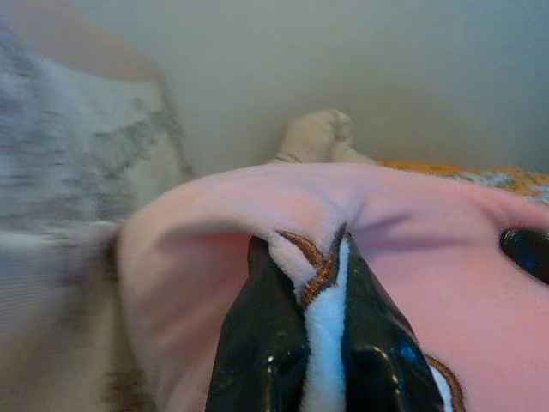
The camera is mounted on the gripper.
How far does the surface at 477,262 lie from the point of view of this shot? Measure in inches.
Around 5.2 in.
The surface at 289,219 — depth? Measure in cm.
Around 7.8 cm.
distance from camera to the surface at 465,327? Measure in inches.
Around 4.0 in.
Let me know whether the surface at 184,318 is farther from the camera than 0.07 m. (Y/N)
Y.
